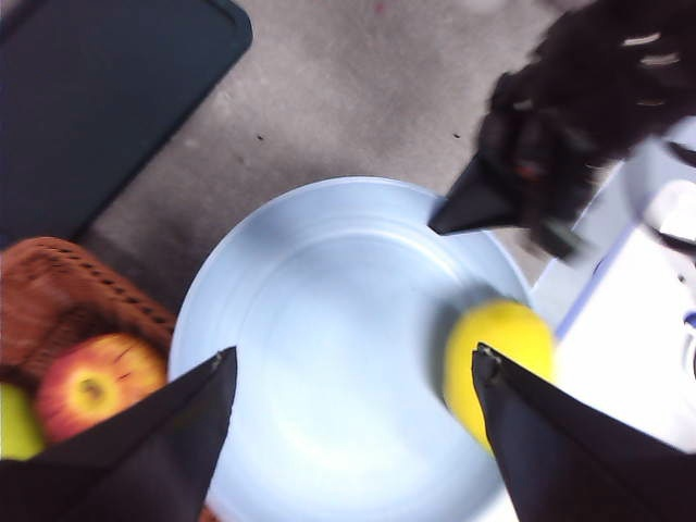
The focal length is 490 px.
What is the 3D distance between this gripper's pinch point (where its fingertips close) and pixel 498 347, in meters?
0.147

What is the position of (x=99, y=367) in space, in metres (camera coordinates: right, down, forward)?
(-0.152, 0.063, 0.295)

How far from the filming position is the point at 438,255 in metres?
0.297

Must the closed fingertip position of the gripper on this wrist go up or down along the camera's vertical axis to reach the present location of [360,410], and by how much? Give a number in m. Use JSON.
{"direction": "down", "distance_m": 0.057}

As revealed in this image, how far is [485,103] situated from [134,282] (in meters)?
0.326

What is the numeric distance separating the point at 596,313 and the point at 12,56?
51.8cm

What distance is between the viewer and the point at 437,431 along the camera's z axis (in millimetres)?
277

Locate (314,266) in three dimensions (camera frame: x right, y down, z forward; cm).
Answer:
(-2.5, 0.3, 29.3)

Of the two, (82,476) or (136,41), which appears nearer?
(82,476)

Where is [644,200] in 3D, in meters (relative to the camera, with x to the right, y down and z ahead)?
(0.248, -0.053, 0.428)

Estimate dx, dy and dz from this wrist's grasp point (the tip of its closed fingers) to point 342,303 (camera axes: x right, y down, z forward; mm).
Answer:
(-8, -2, 162)

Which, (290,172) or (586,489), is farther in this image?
(290,172)

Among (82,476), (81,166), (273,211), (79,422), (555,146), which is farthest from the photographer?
(81,166)

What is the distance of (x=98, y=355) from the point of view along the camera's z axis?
296 mm

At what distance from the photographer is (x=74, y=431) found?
0.289 meters

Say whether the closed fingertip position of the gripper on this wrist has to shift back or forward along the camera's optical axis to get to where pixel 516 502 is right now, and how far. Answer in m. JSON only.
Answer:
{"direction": "back", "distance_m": 0.025}

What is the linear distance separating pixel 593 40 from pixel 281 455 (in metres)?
0.250

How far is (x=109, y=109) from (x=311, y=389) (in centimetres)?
28.5

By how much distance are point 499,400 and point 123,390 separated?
253 mm

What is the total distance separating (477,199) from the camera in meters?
0.266

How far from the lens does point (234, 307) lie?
0.915ft

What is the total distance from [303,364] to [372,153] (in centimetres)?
20.4

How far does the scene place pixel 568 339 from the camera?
0.400 m

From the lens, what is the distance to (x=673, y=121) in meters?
0.208

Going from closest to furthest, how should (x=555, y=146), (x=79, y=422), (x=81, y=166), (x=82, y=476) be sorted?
(x=82, y=476) < (x=555, y=146) < (x=79, y=422) < (x=81, y=166)

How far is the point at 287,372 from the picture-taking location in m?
0.284

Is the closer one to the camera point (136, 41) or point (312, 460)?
point (312, 460)
